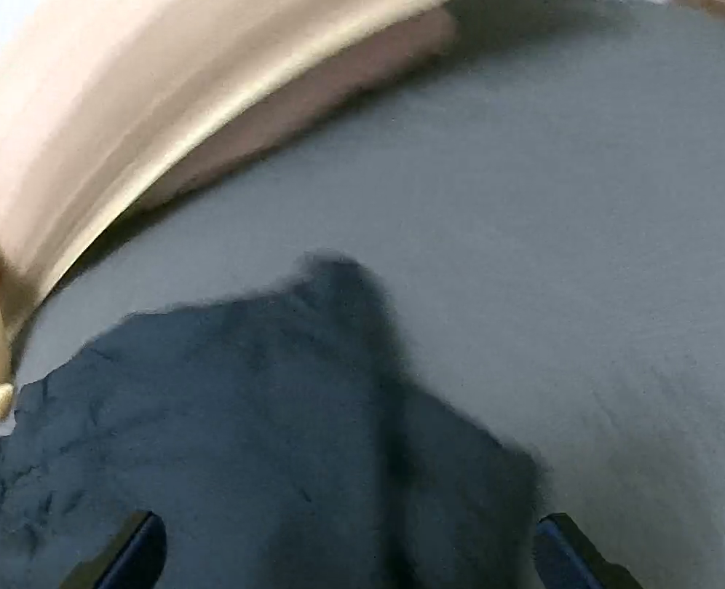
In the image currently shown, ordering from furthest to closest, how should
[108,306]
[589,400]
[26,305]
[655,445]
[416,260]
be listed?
[26,305]
[108,306]
[416,260]
[589,400]
[655,445]

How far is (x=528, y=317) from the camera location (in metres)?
0.219

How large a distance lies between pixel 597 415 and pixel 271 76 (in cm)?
43.3

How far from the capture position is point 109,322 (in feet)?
1.439

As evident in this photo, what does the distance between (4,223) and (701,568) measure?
83.8 centimetres

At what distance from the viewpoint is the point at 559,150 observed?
299 millimetres

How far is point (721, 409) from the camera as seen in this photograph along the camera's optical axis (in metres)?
0.142

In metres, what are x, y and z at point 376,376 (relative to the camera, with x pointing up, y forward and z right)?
(-0.038, 0.207, 0.007)

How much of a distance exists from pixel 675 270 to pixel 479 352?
4.71 inches

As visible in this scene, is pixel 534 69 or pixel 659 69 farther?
pixel 534 69

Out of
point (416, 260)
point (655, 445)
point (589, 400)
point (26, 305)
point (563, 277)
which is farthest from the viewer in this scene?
point (26, 305)

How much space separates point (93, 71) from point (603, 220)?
0.537m

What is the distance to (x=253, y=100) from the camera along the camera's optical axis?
1.599ft

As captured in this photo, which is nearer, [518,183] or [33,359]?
[518,183]

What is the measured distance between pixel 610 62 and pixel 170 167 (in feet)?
1.740

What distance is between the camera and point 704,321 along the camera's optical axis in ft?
0.561

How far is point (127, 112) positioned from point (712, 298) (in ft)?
1.845

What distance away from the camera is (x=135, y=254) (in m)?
0.528

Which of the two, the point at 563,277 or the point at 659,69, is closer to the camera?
the point at 563,277

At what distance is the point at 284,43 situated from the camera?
1.337 ft

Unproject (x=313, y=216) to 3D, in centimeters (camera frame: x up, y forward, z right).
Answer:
(6.7, 37.9, -4.1)

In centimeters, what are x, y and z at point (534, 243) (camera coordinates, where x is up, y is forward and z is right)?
(3.3, 25.1, 10.1)

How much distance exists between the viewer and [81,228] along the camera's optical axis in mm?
548
